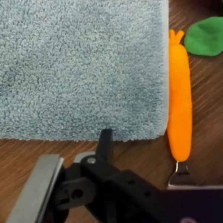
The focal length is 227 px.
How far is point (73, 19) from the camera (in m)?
0.155
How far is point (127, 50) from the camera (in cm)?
15.9
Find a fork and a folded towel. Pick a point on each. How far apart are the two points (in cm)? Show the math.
Fork: pixel (180, 102), depth ~ 17.6 cm
Folded towel: pixel (61, 68), depth ~ 15.7 cm
Difference across the image ~ 8.8 cm
Depth difference = 17.6 - 15.7 = 1.9 cm
Straight-line distance = sqrt(difference across the image**2 + depth difference**2) = sqrt(8.8**2 + 1.9**2) = 9.0 cm
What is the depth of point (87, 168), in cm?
10.7
